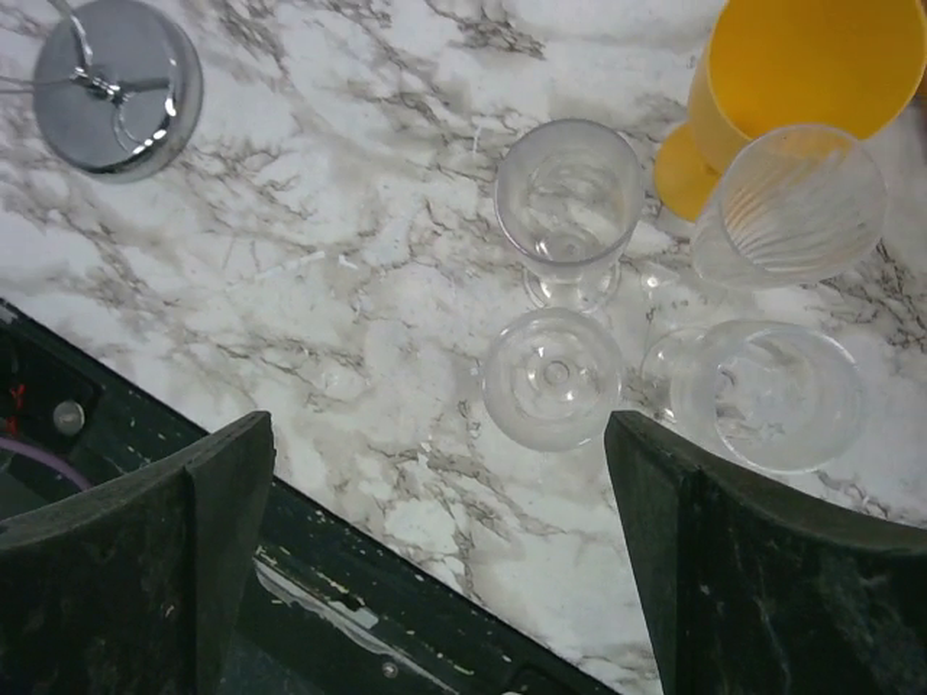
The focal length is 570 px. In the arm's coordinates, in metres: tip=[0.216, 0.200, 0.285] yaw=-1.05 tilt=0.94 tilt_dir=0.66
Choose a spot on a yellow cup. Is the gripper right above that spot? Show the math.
Yellow cup: pixel (837, 64)
Spot straight below the gripper: (523, 391)
Gap right in the image ≈ 0.155 m
Gap up in the image ≈ 0.150 m
Image right, in the arm's axes = (cos(yaw), sin(yaw)) = (cos(-1.05), sin(-1.05)) = (0.498, -0.867)
Image up, in the arm's axes = (-sin(yaw), cos(yaw)) = (0.867, 0.498)
Move = gap right * image right + gap up * image up = 0.155 * (0.498, -0.867) + 0.150 * (0.867, 0.498) = (0.207, -0.060) m
New position = tip + move = (0.216, 0.200) + (0.207, -0.060) = (0.423, 0.140) m
Distance to move = sqrt(0.207^2 + (-0.060)^2) = 0.216 m
Lined up (within 0.02 m)? 0.216 >= 0.02, so no
